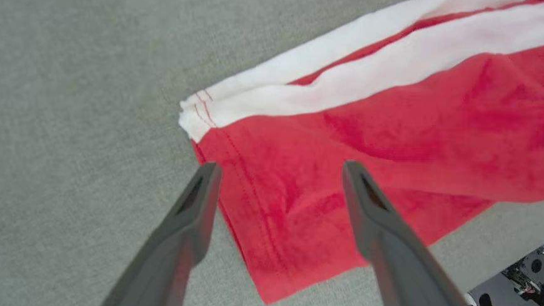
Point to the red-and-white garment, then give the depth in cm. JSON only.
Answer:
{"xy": [438, 113], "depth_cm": 18.5}

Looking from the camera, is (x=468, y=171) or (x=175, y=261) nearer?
(x=175, y=261)

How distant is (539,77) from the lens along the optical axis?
0.604 feet

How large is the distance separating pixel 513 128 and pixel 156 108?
0.708 feet

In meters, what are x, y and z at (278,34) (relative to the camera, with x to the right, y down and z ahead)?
(0.004, -0.070, 0.177)

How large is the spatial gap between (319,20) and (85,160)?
0.156m

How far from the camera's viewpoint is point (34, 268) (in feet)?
0.559

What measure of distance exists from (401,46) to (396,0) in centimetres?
3.4

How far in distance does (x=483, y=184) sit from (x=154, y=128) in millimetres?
201

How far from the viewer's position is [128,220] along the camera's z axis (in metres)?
0.177

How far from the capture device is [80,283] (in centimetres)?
17.6

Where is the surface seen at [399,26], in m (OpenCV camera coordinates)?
(0.077, -0.076, 0.178)

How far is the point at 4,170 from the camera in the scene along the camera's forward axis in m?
0.164

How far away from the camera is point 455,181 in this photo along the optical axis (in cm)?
18.9

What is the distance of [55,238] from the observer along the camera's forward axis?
0.171 metres

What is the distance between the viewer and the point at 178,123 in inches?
6.84

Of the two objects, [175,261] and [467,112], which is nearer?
[175,261]
